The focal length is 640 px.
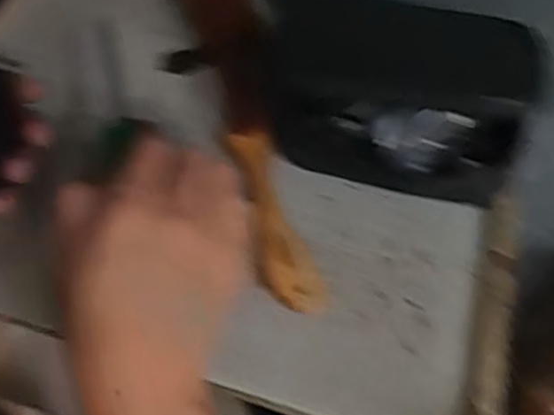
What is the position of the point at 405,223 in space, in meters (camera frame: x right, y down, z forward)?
(0.080, 0.008, 0.408)

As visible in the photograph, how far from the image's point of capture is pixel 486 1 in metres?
0.504

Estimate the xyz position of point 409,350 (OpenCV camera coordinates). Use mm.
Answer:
(73, 78, 367)

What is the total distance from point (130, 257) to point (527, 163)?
444mm

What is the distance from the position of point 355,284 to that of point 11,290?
20.6 cm

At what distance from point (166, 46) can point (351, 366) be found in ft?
0.898

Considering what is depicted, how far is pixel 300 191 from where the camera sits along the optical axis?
41.6 cm

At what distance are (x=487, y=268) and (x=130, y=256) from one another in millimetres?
214

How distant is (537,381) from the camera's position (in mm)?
804

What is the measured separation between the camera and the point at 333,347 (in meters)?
0.365

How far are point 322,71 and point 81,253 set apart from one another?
217 millimetres

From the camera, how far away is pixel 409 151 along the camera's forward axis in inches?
15.79

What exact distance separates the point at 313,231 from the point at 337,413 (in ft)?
0.357

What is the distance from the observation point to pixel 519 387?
2.674 feet

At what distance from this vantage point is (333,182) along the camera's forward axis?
0.419m

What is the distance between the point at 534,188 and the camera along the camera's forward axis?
2.132 feet

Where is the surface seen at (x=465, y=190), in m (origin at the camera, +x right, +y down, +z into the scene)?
(0.119, -0.012, 0.409)

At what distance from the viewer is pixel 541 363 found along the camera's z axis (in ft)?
2.581
